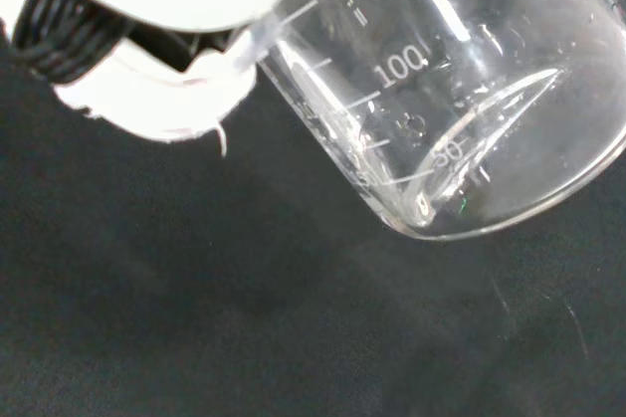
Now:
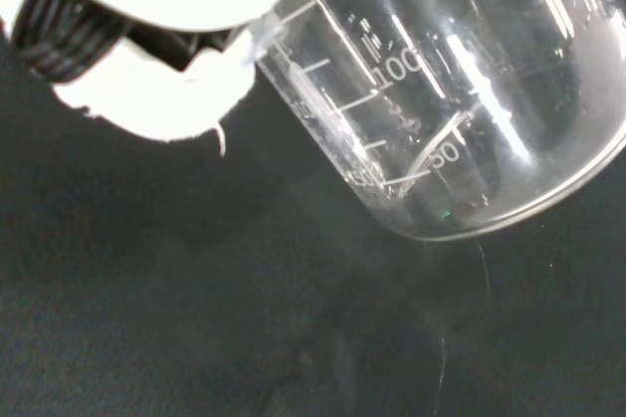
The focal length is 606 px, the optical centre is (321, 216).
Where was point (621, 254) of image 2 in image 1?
out of view
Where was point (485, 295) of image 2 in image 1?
[583, 363]
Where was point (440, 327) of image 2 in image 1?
[534, 403]
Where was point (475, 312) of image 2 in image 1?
[574, 383]
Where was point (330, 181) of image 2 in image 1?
[393, 243]
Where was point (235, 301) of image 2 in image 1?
[299, 374]
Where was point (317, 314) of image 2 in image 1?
[391, 389]
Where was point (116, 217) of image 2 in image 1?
[175, 289]
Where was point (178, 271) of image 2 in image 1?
[238, 343]
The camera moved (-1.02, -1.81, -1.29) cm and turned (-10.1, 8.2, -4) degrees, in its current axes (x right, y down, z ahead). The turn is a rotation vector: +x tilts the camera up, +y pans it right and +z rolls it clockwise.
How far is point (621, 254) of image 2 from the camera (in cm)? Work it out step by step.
In image 1: out of view, so can't triangulate
Estimated depth ≈ 35.3 cm
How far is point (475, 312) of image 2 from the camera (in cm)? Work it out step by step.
In image 1: (574, 383)
Lens distortion: small
Corrected for the turn = (574, 383) rotated by (10.1, -8.2, 4) degrees = (463, 280)
Parallax in y = 280 − 312 = -32 px
Pixels from centre = 280 − 216 = 64 px
Depth = (focal length × move down − pixels from centre × move ahead) / parallax = (606 × (-1.81) − 64 × (-1.29)) / (-32) = (-1096.86 − (-82.56)) / (-32) = -1014.3 / (-32) = 31.7 cm
